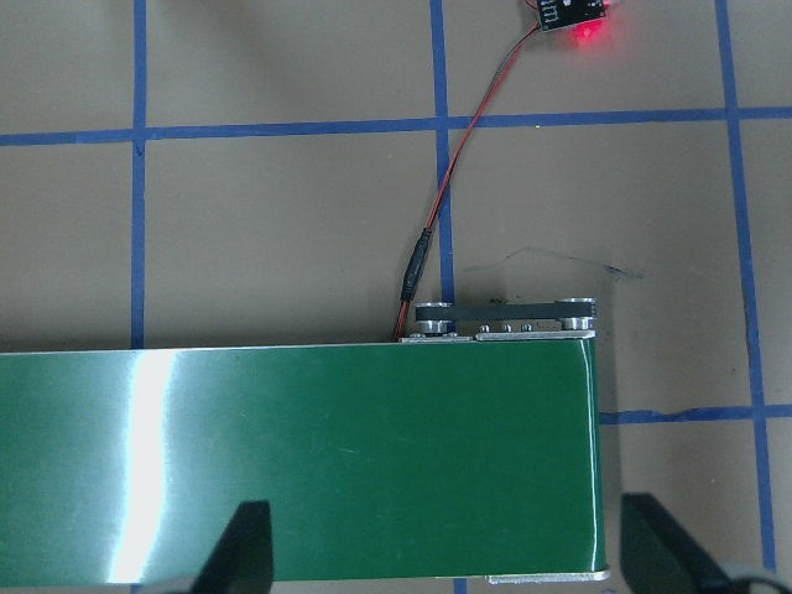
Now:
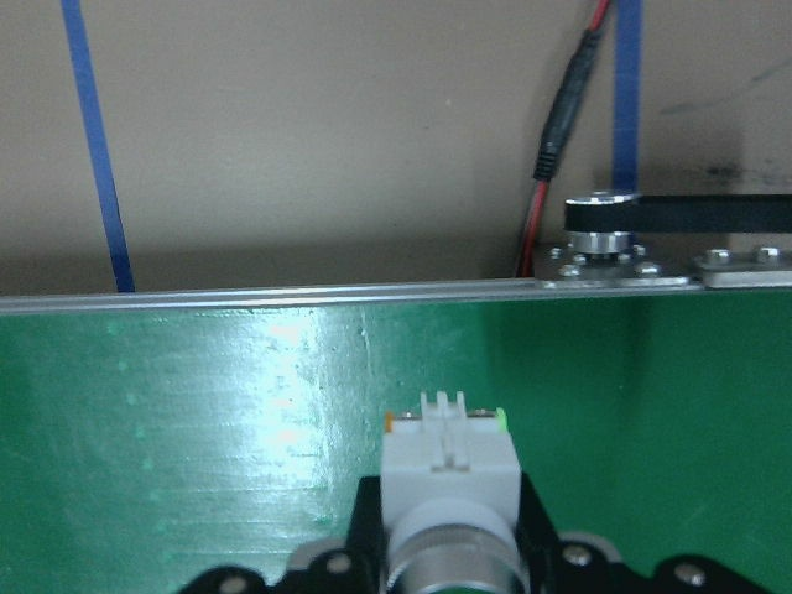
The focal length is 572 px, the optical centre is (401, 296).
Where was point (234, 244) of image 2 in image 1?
[218, 333]
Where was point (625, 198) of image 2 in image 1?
[444, 304]
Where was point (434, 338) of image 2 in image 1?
[346, 370]
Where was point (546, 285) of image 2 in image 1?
[403, 340]
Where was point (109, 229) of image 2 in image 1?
[134, 322]
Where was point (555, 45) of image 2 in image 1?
[410, 234]
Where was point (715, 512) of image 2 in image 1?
[494, 468]
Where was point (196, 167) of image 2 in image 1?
[201, 286]
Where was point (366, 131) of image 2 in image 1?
[308, 271]
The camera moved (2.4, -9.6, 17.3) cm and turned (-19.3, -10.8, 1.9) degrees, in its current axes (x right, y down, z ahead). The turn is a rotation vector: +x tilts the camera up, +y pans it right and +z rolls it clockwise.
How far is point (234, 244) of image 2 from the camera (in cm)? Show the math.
Match in image 1: (218, 333)
Lens distortion: small
Corrected for the turn = (218, 333) rotated by (19.3, 10.8, -1.9) degrees = (326, 143)
Shift in y = 143 - 244 = -101 px
Pixels from centre = 143 - 296 = -153 px
Depth = (focal length * move down - pixels from centre * move ahead) / shift = (572 * (-9.6) - (-153) * 17.3) / (-101) = (-5491.2 - (-2646.9)) / (-101) = -2844.3 / (-101) = 28.2 cm
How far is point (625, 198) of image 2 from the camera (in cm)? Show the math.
Match in image 1: (444, 304)
Lens distortion: small
Corrected for the turn = (444, 304) rotated by (19.3, 10.8, -1.9) degrees = (559, 97)
Shift in y = 97 - 198 = -101 px
Pixels from centre = 97 - 296 = -199 px
Depth = (focal length * move down - pixels from centre * move ahead) / shift = (572 * (-9.6) - (-199) * 17.3) / (-101) = (-5491.2 - (-3442.7)) / (-101) = -2048.5 / (-101) = 20.3 cm
